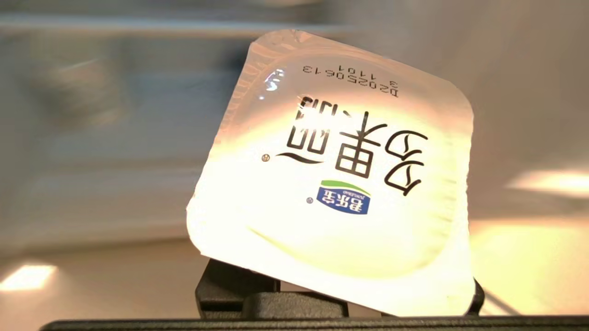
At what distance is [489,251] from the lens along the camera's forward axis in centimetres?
36.0

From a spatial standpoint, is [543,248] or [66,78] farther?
[543,248]

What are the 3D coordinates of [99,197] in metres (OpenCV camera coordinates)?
(-0.203, 0.032, 0.308)

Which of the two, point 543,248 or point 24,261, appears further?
point 543,248

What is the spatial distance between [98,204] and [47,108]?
10.9 cm

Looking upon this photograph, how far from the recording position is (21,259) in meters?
0.287

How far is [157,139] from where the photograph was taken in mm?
355

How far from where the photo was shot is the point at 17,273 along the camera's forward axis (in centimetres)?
30.3

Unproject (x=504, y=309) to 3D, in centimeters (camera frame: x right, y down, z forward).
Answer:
(23.0, 15.6, 32.3)

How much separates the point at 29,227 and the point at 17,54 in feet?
0.521

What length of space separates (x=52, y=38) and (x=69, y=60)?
0.021 m

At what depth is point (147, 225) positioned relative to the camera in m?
0.298

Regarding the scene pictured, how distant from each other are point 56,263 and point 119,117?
16.9 cm

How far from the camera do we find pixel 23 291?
0.300 m

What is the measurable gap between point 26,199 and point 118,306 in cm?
13.9

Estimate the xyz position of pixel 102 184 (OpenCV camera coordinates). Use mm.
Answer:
(-205, 18, 316)

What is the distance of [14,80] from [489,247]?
53.4 cm

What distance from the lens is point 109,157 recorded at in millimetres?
335

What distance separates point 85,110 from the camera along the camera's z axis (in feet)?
1.004

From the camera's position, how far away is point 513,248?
365mm

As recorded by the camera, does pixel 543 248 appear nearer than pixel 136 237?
No
